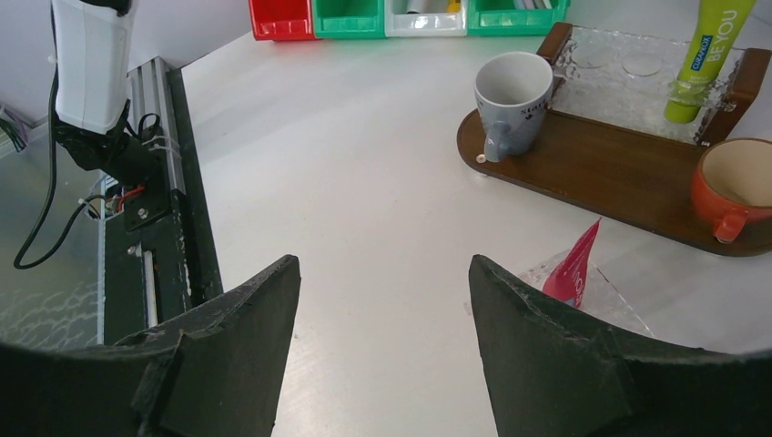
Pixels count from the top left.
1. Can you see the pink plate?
No.
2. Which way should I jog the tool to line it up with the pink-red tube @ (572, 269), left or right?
Right.
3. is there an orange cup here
Yes.
